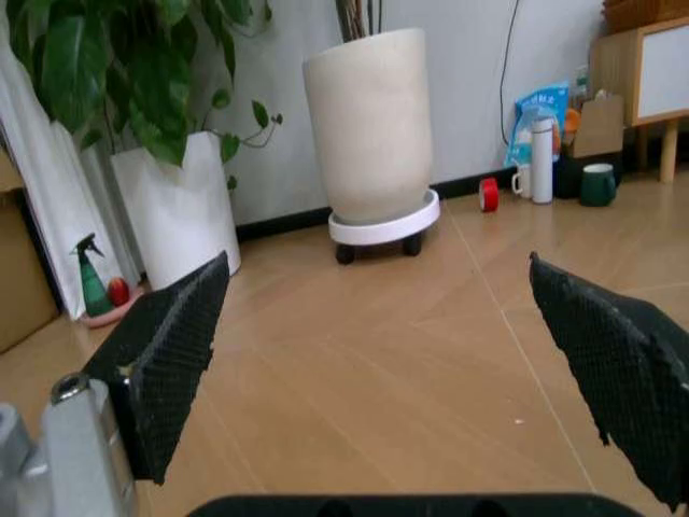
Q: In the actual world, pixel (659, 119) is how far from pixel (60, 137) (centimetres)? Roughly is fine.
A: 203 centimetres
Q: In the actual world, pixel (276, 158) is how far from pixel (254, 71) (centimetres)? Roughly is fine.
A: 30 centimetres
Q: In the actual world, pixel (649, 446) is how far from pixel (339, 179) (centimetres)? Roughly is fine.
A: 104 centimetres
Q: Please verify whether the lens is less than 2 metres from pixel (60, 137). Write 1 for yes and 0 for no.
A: 1
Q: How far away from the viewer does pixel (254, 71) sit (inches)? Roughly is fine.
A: 61 inches
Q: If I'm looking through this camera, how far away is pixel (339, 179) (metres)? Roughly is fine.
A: 1.09 metres
